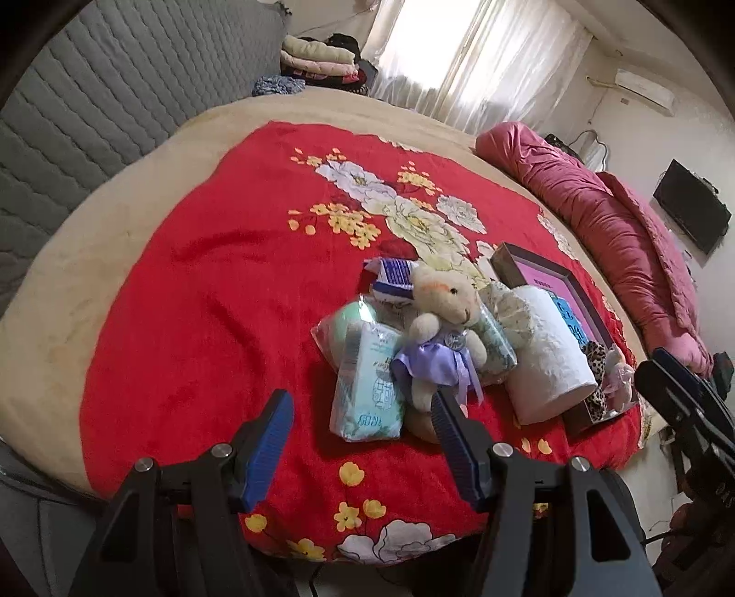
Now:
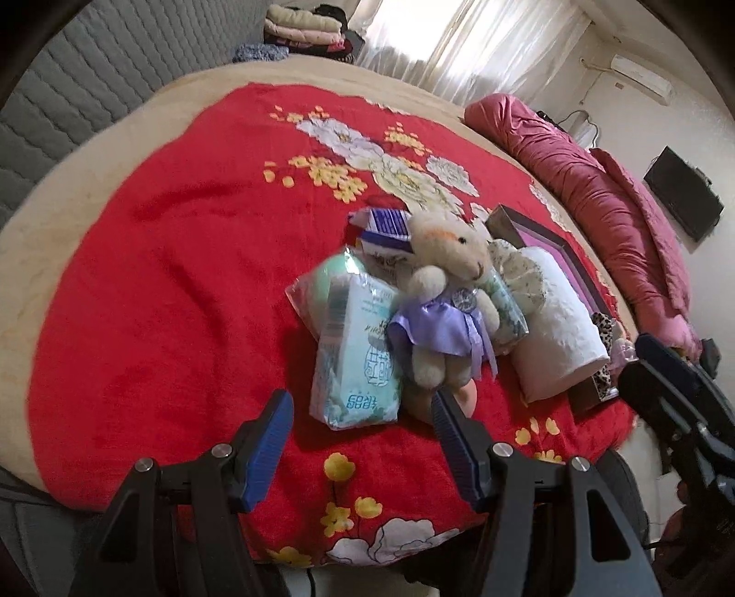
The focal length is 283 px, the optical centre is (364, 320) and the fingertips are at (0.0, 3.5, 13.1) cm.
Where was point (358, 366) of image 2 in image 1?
[368, 393]
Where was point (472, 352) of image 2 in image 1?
[459, 382]
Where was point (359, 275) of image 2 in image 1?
[370, 323]
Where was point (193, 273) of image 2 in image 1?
[231, 312]
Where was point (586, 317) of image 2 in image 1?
[574, 348]
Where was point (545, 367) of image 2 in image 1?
[532, 394]
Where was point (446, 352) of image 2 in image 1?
[438, 383]
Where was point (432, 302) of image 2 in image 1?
[428, 343]
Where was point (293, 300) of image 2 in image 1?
[317, 339]
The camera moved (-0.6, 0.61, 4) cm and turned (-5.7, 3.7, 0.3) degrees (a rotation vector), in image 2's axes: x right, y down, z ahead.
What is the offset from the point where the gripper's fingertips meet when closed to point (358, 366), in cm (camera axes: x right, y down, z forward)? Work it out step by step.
Match in image 1: (368, 393)
Lens distortion: small
Without the rotation = (368, 393) rotated by (5.7, -3.7, -0.3) degrees = (350, 364)
Shift in x = 350 - 358 = -8 px, too small to triangulate
Estimated depth ~ 13.2 cm
Right of the camera = (x - centre x) * depth / focal length = (358 - 364) * 13.2 / 283 = -0.3 cm
Down from the camera = (y - centre y) * depth / focal length = (366 - 320) * 13.2 / 283 = 2.1 cm
From the fingertips = (right, down, depth) - fingertips = (-0.3, 2.1, 13.2) - (0.0, 3.5, 13.1) = (-0.3, -1.4, 0.1) cm
Would closing now pinch that exact spot? maybe
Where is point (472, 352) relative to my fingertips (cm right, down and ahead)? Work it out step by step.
Match in image 1: (459, 382)
Lens distortion: small
Without the rotation = (459, 382) rotated by (5.7, -3.7, -0.3) degrees = (438, 352)
Shift in x = 438 - 472 = -34 px
Pixels from centre = 438 - 364 = 74 px
Depth = (focal length * move right - pixels from centre * move ahead) / shift = (283 * (-0.6) - 74 * 4) / (-34) = (-169.8 - 296) / (-34) = -465.8 / (-34) = 13.7 cm
Right of the camera ~ 5.6 cm
Down from the camera ~ 1.6 cm
From the fingertips = (right, down, depth) - fingertips = (5.6, 1.6, 13.7) - (0.0, 3.5, 13.1) = (5.6, -1.9, 0.6) cm
Would closing now pinch that exact spot? no
